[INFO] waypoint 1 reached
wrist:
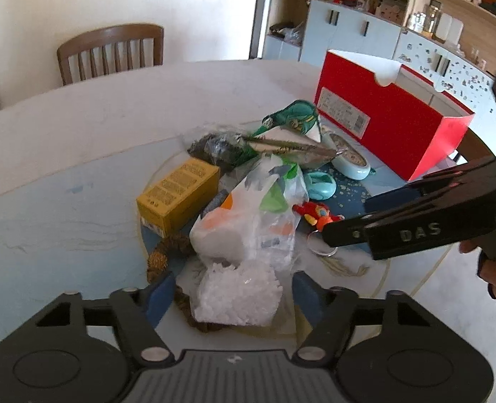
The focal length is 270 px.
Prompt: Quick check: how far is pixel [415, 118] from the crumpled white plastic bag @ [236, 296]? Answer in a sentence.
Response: Pixel [415, 118] and the crumpled white plastic bag @ [236, 296] sit about 30.4 cm from each other.

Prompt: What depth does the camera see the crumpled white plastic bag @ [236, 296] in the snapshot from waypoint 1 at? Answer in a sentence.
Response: The distance from the camera to the crumpled white plastic bag @ [236, 296] in the snapshot from waypoint 1 comes out to 14.5 cm.

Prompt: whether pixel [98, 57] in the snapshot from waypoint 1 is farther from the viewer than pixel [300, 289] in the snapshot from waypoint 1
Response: Yes.

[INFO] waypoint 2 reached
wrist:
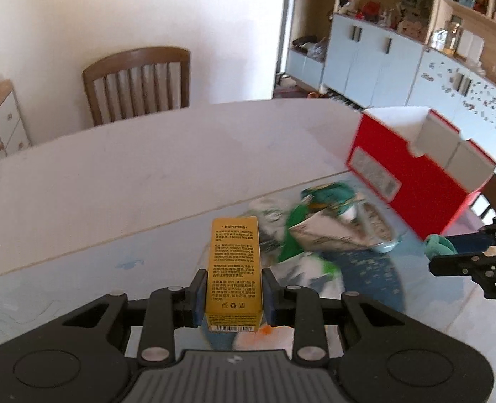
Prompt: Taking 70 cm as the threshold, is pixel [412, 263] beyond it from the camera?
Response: No.

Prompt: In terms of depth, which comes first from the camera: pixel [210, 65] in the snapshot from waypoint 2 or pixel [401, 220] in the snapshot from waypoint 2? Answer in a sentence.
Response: Out of pixel [210, 65] in the snapshot from waypoint 2 and pixel [401, 220] in the snapshot from waypoint 2, closest to the camera is pixel [401, 220] in the snapshot from waypoint 2.

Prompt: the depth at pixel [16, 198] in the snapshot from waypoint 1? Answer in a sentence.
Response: From the lens, pixel [16, 198] in the snapshot from waypoint 1 is about 21.0 cm away.

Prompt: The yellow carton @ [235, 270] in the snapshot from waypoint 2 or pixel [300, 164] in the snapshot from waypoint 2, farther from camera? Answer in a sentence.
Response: Of the yellow carton @ [235, 270] in the snapshot from waypoint 2 and pixel [300, 164] in the snapshot from waypoint 2, the more distant from the viewpoint is pixel [300, 164] in the snapshot from waypoint 2.

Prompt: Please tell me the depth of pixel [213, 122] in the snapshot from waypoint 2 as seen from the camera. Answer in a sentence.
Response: Pixel [213, 122] in the snapshot from waypoint 2 has a depth from the camera of 49.9 cm.

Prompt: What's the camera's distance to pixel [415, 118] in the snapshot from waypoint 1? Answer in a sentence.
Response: The distance from the camera to pixel [415, 118] in the snapshot from waypoint 1 comes out to 28.0 cm.

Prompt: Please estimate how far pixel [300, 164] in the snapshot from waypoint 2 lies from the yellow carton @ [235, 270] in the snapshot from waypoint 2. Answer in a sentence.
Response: Going straight from pixel [300, 164] in the snapshot from waypoint 2 to the yellow carton @ [235, 270] in the snapshot from waypoint 2 covers 32.0 cm.

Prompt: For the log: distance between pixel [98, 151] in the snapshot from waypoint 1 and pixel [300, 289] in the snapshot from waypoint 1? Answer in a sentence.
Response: Pixel [300, 289] in the snapshot from waypoint 1 lies at a distance from pixel [98, 151] in the snapshot from waypoint 1 of about 27.6 cm.

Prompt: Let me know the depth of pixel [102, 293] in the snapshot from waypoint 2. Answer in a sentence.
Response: The estimated depth of pixel [102, 293] in the snapshot from waypoint 2 from the camera is 23.6 cm.

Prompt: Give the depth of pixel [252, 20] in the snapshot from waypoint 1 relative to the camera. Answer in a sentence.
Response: The z-distance from the camera to pixel [252, 20] in the snapshot from waypoint 1 is 117.4 cm.

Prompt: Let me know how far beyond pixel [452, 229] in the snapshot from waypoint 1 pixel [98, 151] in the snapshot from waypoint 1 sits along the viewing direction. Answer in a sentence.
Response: Subtracting the depth of pixel [452, 229] in the snapshot from waypoint 1 from that of pixel [98, 151] in the snapshot from waypoint 1 gives 17.9 cm.

